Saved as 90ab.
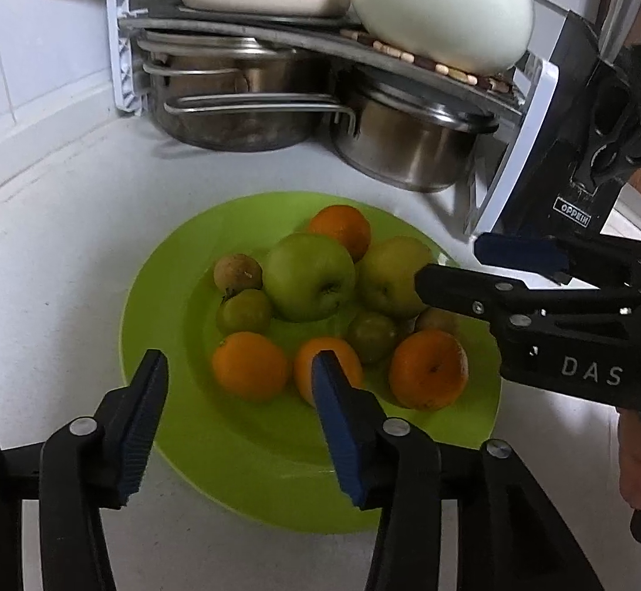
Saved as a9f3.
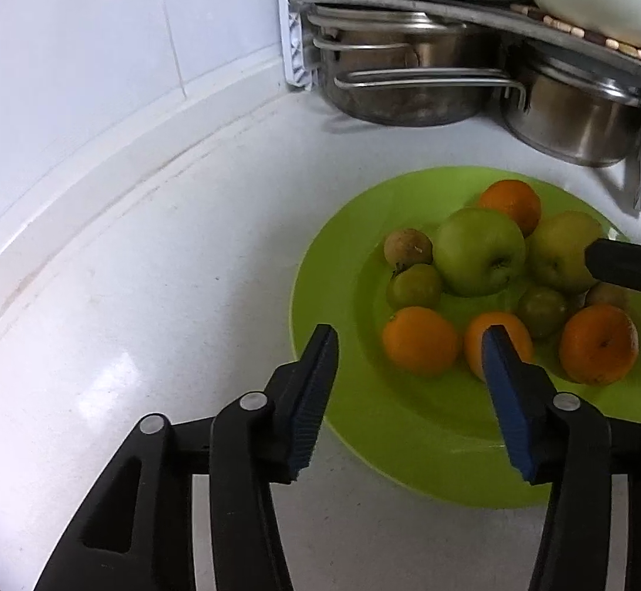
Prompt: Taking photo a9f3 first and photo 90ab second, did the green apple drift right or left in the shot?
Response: left

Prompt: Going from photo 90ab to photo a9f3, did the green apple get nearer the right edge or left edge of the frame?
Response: right edge

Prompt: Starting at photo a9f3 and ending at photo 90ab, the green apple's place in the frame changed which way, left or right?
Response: left

